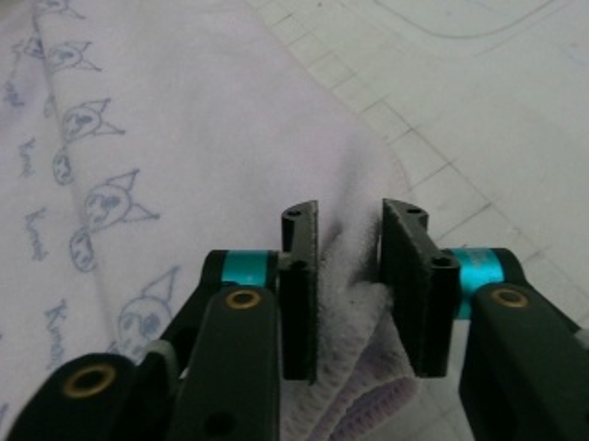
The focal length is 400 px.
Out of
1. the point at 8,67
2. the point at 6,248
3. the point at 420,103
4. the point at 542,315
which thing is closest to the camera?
the point at 542,315

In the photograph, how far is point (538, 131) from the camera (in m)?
0.123

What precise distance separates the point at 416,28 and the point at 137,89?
134 millimetres

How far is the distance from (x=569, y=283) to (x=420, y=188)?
4.7 centimetres

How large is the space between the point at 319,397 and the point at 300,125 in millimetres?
96

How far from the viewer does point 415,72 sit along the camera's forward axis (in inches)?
5.88

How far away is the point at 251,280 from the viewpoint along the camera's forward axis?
0.081 meters

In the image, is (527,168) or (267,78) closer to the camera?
(527,168)

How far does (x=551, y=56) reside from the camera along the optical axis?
0.443 feet

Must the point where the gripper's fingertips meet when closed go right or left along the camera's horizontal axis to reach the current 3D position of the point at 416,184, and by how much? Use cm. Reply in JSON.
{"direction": "right", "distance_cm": 2.5}

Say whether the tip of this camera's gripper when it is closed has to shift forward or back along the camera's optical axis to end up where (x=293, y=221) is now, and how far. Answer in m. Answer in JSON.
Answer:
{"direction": "back", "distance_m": 0.022}

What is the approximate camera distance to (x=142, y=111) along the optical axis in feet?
0.622

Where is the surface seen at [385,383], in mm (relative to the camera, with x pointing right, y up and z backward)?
(20, -35, -86)

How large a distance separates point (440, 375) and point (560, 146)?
86 millimetres

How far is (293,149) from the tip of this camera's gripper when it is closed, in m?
0.043

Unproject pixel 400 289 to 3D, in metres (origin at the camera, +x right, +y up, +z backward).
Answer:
(0.023, -0.015, -0.087)

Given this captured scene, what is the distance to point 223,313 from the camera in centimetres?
6.6

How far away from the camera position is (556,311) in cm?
6.7

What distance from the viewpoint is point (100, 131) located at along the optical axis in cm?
18.8

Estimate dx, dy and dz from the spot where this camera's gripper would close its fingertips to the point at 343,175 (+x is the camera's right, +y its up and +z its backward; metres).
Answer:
(0.002, 0.020, -0.010)

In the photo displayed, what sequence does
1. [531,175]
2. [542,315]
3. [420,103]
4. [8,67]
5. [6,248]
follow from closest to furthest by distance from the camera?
1. [542,315]
2. [531,175]
3. [420,103]
4. [6,248]
5. [8,67]

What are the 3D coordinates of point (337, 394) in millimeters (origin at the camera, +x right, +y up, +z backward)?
(9, -37, -86)

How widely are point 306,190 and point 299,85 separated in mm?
61

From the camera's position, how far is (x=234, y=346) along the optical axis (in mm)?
58

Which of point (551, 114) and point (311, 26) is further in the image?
point (311, 26)

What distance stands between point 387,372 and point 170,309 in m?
0.062
